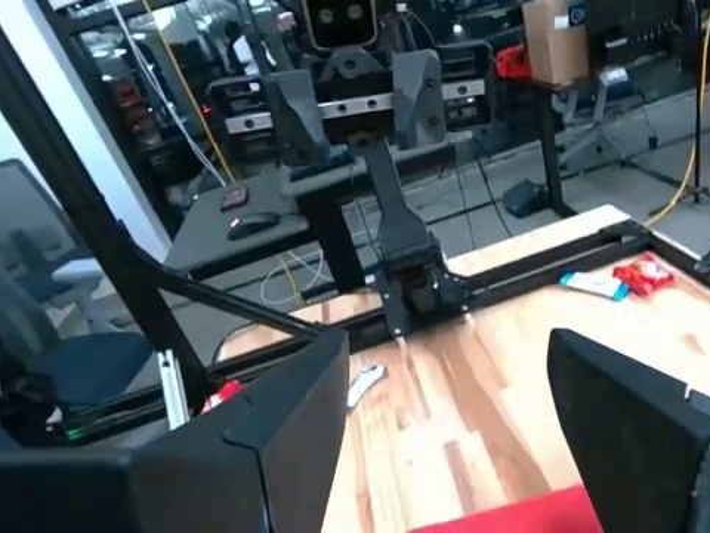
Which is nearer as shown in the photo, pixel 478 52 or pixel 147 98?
pixel 478 52

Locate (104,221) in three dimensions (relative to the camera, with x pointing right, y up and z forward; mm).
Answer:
(-302, 55, 618)

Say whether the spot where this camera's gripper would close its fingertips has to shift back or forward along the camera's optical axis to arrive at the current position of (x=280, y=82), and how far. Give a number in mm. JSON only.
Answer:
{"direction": "forward", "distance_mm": 186}

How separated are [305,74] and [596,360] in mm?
265

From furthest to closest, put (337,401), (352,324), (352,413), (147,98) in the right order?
(147,98) > (352,324) > (352,413) > (337,401)

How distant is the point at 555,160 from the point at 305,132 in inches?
107.60

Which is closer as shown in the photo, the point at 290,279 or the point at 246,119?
the point at 246,119

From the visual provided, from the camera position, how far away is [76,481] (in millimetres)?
37

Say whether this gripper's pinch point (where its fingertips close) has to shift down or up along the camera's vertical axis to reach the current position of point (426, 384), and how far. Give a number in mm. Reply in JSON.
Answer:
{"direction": "down", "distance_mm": 136}

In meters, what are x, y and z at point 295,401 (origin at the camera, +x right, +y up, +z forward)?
(-0.008, -0.020, 0.071)

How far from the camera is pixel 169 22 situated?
3270 mm

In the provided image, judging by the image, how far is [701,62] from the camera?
2.06m

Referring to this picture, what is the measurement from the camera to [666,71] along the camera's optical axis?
3.32 metres

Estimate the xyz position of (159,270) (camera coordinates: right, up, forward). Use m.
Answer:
(-0.253, -0.005, 0.656)

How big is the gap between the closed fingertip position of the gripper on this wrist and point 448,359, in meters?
0.56

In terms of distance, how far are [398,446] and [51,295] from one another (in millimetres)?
2690

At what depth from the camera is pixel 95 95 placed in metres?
3.33

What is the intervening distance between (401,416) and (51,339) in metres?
1.76

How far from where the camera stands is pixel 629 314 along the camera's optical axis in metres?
0.60

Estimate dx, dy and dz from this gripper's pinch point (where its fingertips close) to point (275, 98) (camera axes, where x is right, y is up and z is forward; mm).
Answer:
(-71, 121, 193)

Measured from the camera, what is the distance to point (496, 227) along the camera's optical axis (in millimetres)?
2774

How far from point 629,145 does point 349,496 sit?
11.259 feet

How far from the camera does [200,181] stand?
144.52 inches

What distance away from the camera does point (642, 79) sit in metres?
3.33

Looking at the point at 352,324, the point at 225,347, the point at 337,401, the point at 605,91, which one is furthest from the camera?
the point at 605,91

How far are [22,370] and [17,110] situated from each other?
37.9cm

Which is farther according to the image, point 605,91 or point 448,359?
point 605,91
